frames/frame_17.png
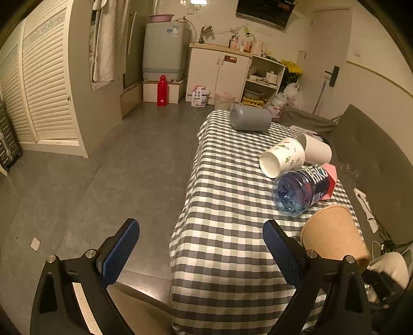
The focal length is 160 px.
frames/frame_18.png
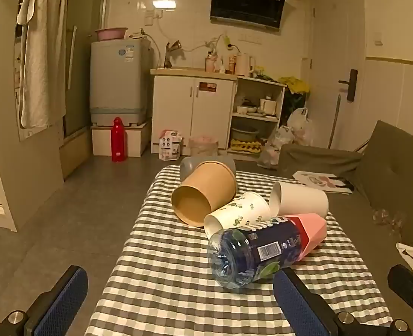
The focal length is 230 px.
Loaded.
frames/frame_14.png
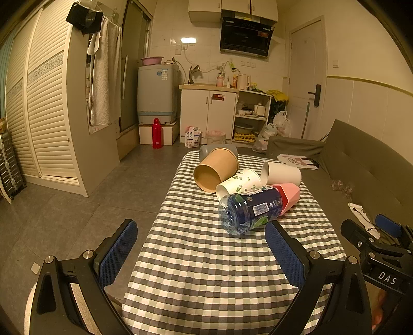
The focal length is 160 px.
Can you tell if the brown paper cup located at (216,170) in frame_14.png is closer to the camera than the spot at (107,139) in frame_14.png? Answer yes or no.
Yes.
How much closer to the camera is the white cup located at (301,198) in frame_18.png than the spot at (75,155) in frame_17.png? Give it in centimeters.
57.0
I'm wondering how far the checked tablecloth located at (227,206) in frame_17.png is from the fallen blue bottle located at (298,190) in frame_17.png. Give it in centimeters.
10.9
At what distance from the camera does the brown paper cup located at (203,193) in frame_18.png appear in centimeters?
32.9
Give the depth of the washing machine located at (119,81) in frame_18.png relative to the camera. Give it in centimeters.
174.2
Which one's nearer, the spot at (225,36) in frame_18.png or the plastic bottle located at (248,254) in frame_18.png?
plastic bottle located at (248,254) in frame_18.png
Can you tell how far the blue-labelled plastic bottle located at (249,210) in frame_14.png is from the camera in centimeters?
23.2
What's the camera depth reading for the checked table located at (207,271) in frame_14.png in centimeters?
19.7
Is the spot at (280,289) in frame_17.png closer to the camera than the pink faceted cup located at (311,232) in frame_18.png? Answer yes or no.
Yes.
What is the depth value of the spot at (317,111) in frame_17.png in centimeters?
129.9
